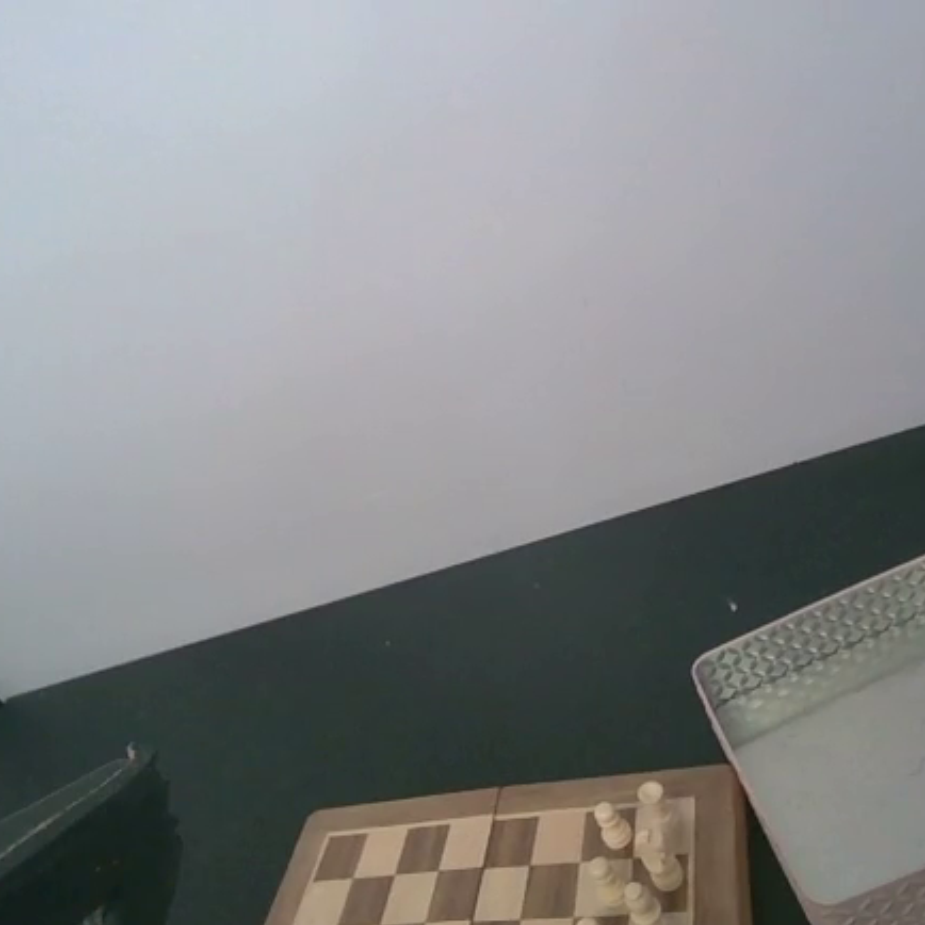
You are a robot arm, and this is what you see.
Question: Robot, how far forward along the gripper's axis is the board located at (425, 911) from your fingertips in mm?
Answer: Roughly 245 millimetres.

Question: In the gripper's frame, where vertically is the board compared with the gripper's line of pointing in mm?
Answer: Down: 328 millimetres.

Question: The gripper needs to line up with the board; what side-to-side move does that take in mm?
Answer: Left: 72 millimetres.

